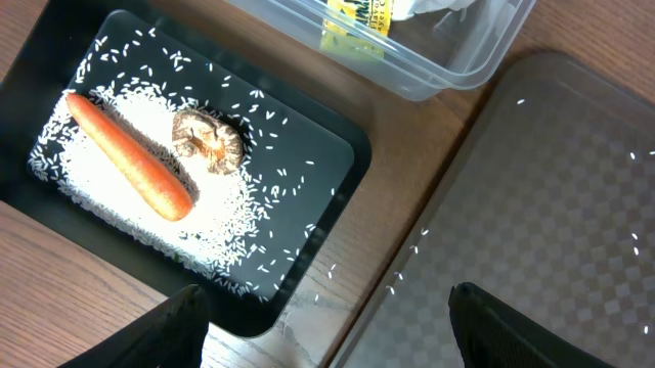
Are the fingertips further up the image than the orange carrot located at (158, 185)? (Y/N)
N
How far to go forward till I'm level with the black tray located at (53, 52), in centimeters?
21.7 centimetres
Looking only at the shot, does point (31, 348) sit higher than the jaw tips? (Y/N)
N
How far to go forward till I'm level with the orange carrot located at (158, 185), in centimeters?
16.3 centimetres
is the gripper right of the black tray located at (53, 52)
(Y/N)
Y
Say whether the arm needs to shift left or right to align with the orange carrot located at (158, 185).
left
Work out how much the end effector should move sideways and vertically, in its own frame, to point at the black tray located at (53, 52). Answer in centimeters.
left: 22.5 centimetres, up: 5.1 centimetres
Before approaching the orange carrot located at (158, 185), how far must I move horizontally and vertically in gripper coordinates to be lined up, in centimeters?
left: 13.5 centimetres, down: 4.4 centimetres
